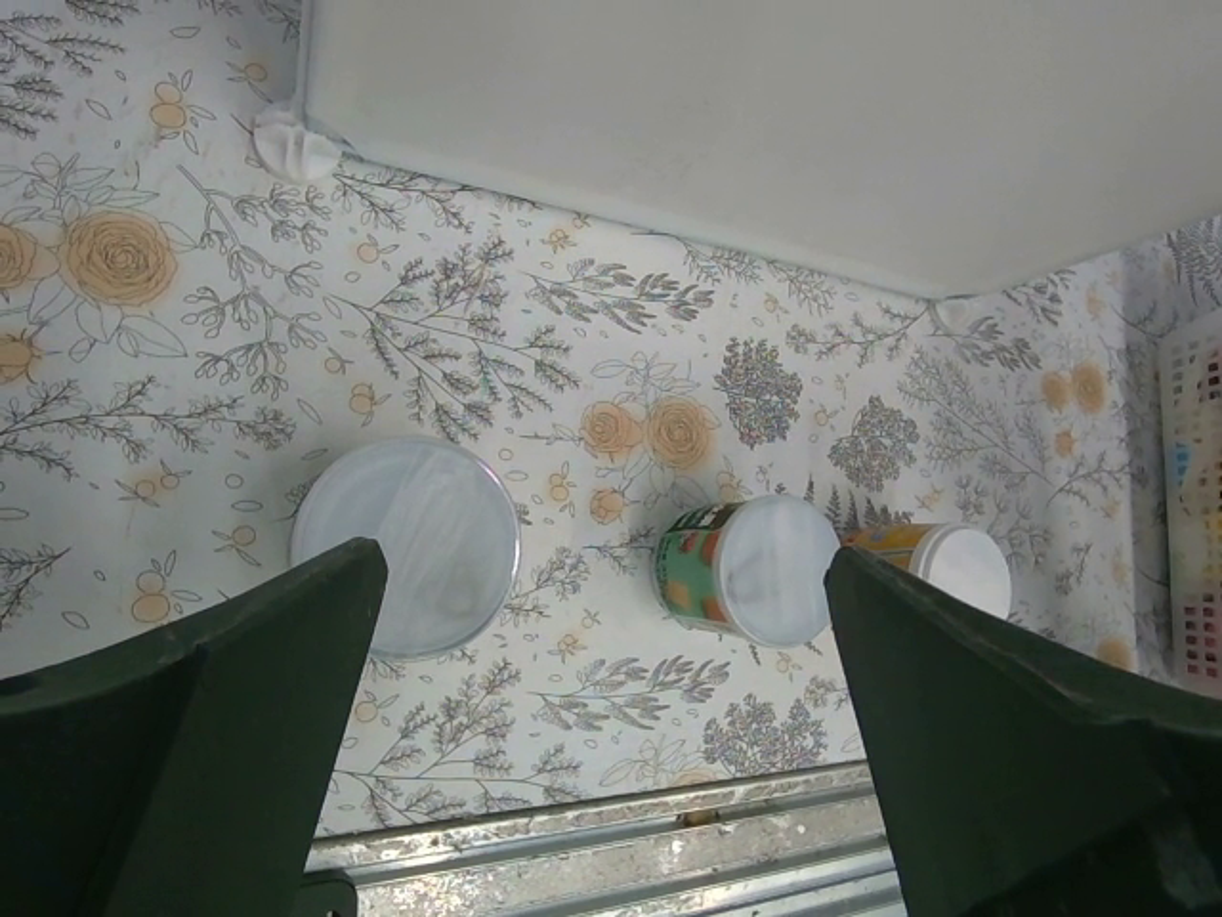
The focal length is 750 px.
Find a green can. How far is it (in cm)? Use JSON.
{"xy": [739, 568], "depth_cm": 32.1}
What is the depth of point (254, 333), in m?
0.310
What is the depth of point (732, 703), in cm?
39.1
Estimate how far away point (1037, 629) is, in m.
0.498
